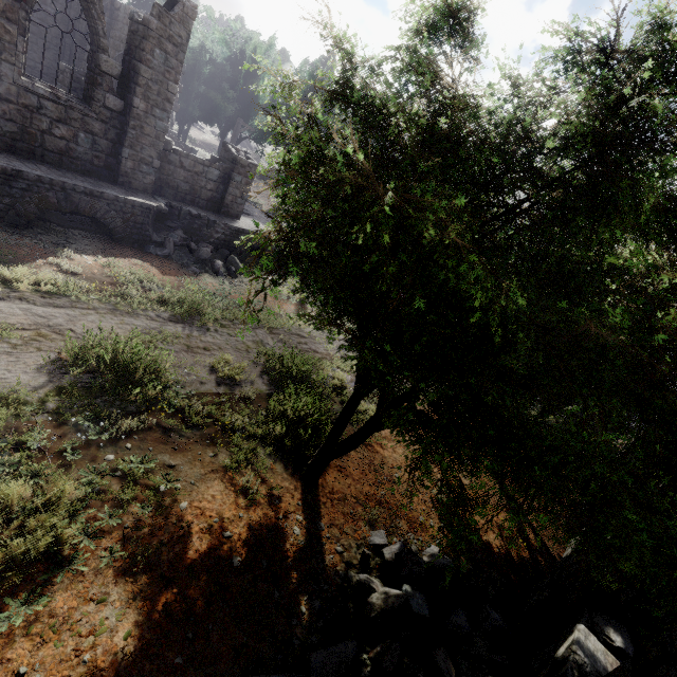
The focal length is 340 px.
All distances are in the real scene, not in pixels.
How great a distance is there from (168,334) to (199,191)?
9.76m

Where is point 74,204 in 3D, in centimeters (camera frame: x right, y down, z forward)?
(-808, -410, 1037)

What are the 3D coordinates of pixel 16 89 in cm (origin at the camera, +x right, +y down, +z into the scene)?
(-906, -701, 952)

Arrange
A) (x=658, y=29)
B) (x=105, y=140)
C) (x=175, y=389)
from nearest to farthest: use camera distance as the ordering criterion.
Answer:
(x=658, y=29) → (x=175, y=389) → (x=105, y=140)

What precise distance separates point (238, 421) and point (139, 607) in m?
3.33

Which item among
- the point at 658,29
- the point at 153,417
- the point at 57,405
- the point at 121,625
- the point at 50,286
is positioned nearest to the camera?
the point at 658,29

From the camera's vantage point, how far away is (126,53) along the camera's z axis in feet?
37.5

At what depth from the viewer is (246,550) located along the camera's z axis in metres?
4.82

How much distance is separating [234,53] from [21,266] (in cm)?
3147

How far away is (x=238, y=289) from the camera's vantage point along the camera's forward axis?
13.8m

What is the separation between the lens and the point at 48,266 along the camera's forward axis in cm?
866

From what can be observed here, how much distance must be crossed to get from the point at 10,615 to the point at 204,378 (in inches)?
186

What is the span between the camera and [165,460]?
5461 mm

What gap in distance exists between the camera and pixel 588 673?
3912 mm

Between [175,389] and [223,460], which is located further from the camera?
[175,389]

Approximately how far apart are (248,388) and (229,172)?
40.3 feet

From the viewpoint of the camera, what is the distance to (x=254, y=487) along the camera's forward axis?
228 inches

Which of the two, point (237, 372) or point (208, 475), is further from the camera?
point (237, 372)

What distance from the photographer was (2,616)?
10.4 ft

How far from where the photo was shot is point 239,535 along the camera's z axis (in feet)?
16.3

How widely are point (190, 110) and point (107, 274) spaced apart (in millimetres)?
23817

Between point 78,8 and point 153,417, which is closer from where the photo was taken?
point 153,417

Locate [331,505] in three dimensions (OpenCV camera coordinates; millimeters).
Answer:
(-129, 3115, 6328)
